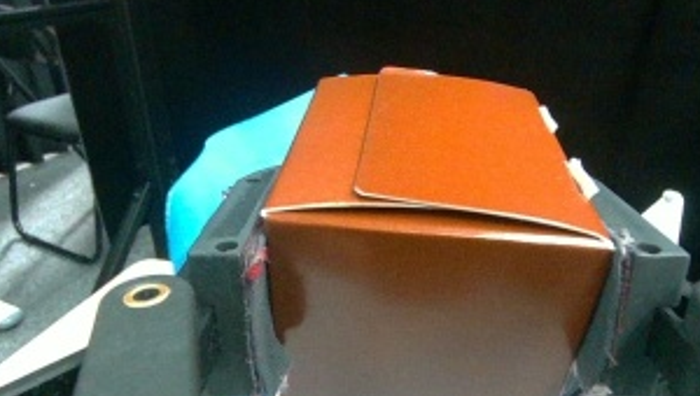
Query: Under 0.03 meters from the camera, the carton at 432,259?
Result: No.
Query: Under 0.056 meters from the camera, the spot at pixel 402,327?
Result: No.
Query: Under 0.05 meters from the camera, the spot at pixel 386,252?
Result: No.
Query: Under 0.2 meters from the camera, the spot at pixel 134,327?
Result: Yes.
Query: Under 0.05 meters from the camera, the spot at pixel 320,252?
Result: No.
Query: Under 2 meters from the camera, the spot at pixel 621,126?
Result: Yes.
